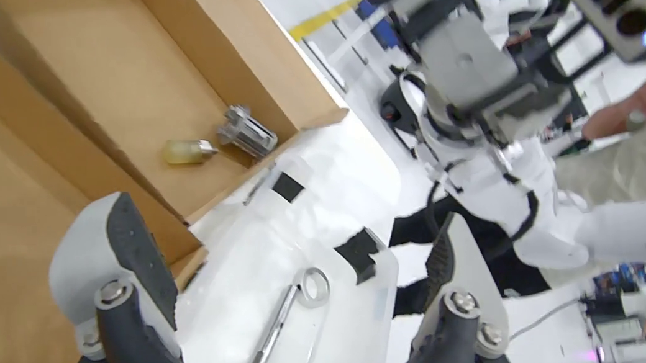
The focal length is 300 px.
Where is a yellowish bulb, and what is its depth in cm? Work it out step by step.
Pixel: (187, 152)
Opposite edges: (162, 153), (217, 152)
Span in pixels = √((217 - 162)² + (153 - 152)²) = 55 px
Actual span ≈ 6.0 cm
Depth = focal length · actual span / span in pixels = 300 · 6.0 / 55 = 32.7 cm
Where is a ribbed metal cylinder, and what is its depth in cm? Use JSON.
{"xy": [246, 131], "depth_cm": 35.8}
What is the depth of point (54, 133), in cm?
21.8
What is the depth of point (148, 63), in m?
0.353
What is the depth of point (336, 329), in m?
0.388
